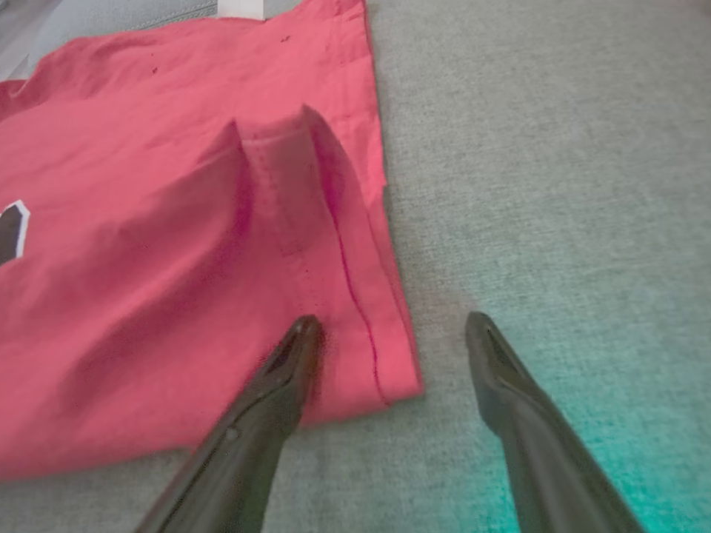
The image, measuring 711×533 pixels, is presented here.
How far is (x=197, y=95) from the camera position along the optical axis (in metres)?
0.182

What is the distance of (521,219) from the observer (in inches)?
4.38

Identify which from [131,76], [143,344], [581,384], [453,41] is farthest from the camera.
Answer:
[131,76]

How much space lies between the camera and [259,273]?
0.349ft

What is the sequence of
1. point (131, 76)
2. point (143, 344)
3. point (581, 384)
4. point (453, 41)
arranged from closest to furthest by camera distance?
1. point (581, 384)
2. point (143, 344)
3. point (453, 41)
4. point (131, 76)

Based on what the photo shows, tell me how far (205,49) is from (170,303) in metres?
0.162

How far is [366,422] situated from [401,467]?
0.014 m

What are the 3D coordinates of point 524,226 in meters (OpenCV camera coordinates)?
(0.052, -0.013, 0.110)

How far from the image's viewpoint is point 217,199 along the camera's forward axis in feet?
0.328

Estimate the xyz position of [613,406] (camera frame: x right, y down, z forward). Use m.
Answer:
(0.063, 0.034, 0.081)

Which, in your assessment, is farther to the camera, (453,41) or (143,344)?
(453,41)

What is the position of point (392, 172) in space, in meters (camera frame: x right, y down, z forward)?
(0.013, -0.033, 0.133)

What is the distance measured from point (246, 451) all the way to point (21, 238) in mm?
143

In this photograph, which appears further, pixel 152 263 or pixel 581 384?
pixel 152 263

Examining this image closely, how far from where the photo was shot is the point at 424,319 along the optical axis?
10.2 centimetres

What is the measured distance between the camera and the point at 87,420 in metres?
0.100

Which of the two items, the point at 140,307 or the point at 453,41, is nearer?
the point at 140,307

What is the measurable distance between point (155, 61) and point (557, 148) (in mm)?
207

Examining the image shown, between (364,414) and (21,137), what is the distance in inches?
9.18

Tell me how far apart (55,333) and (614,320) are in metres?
0.160

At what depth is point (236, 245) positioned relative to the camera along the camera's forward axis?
0.104 metres

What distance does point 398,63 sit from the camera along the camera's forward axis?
17.1 centimetres

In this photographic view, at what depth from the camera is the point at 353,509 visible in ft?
0.273
